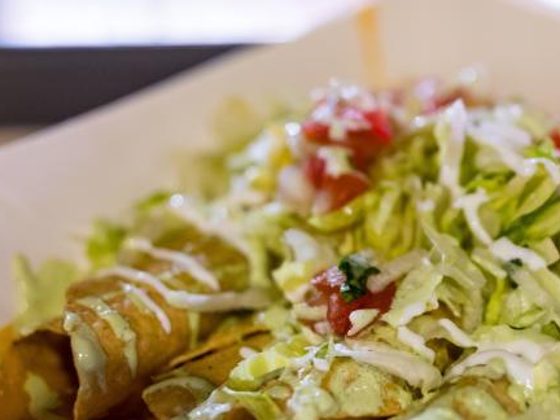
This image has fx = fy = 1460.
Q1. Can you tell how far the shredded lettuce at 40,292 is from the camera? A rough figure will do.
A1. 10 in

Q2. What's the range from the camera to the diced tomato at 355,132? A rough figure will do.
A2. 10 in

